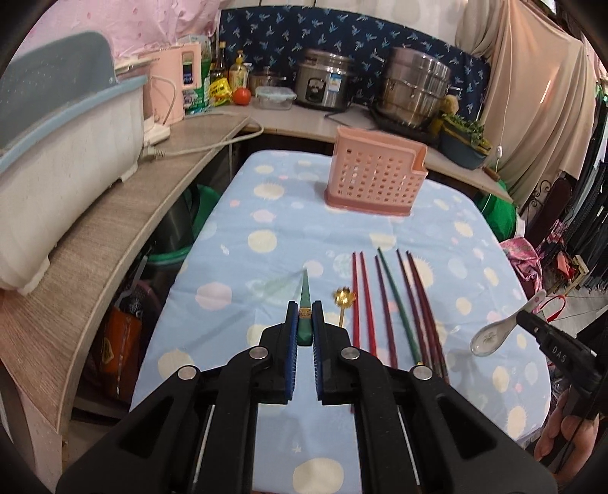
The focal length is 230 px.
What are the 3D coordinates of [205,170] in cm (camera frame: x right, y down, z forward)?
(-32.7, -25.2, 69.6)

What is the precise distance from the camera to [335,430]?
18.8cm

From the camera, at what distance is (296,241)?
0.368m

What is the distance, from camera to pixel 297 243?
0.364 metres

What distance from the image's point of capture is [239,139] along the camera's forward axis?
1.520 feet

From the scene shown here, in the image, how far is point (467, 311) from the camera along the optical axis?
12.03 inches

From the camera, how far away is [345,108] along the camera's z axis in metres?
0.885

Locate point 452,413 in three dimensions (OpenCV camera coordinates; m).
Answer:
(0.042, 0.047, 0.043)

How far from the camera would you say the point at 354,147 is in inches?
14.07

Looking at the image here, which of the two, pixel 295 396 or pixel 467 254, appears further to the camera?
pixel 467 254

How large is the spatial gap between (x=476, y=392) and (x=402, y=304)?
18.5 cm

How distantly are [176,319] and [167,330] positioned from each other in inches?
0.75

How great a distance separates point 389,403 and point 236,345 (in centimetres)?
22.8

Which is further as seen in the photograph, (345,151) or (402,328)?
(345,151)

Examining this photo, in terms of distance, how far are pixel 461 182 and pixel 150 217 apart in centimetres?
99.5

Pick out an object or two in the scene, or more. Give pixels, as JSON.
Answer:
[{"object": "thin green chopstick", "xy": [306, 304]}, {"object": "white spoon", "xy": [488, 338]}]

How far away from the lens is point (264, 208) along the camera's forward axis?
0.414 metres

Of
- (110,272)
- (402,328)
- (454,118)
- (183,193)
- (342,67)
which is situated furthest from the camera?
(342,67)
